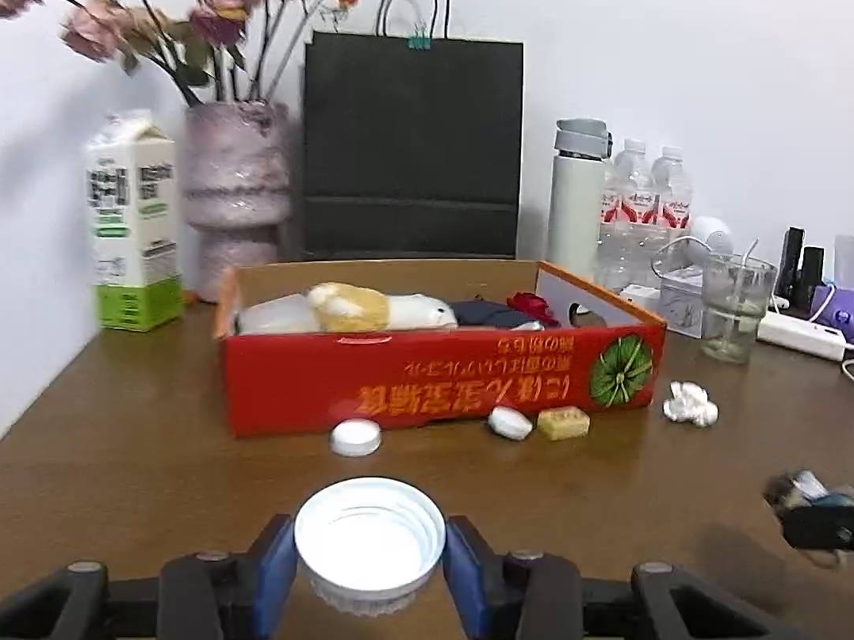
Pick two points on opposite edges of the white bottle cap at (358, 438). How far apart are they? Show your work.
True span ≈ 3.2 cm
Edge pixels: (330, 438), (380, 438)
Apparent span = 380 - 330 = 50 px
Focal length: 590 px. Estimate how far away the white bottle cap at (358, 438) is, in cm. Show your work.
Distance = focal length × true span / apparent span = 590 × 3.2 / 50 = 37.8 cm
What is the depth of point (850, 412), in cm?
44.3
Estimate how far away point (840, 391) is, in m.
0.486
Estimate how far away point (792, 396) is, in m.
0.473
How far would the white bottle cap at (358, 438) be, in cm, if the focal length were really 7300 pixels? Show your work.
Distance = focal length × true span / apparent span = 7300 × 3.2 / 50 = 467.2 cm
